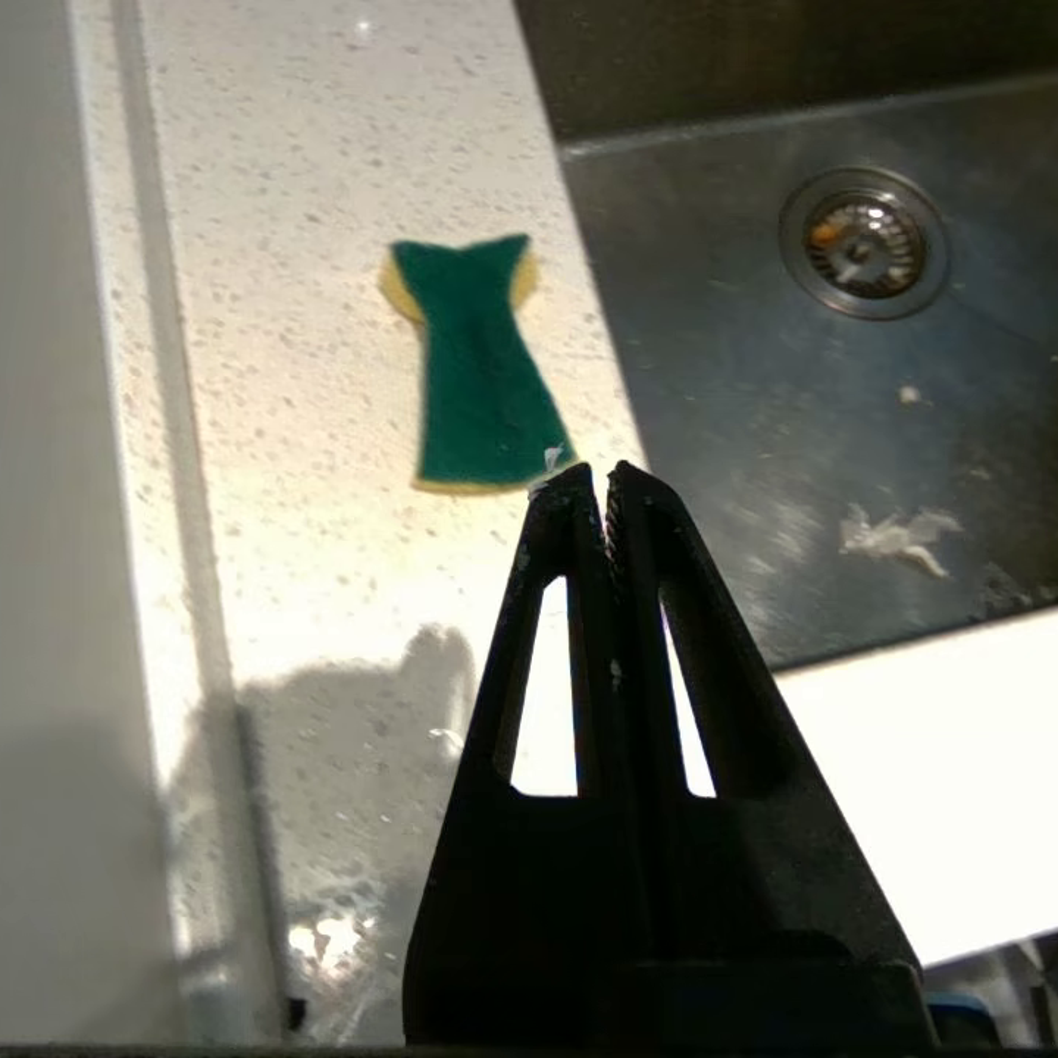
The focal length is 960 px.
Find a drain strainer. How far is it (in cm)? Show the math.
Position in the image: (861, 232)
Edges: (782, 243), (944, 243)
Apparent span = 944 − 782 = 162 px
True span ≈ 10.8 cm
Distance from the camera = focal length × true span / apparent span = 960 × 10.8 / 162 = 64.0 cm
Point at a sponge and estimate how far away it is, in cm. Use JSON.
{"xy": [495, 443], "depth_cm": 29.5}
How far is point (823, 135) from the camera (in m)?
0.65
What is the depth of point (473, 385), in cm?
29.8
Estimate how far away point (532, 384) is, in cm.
30.4
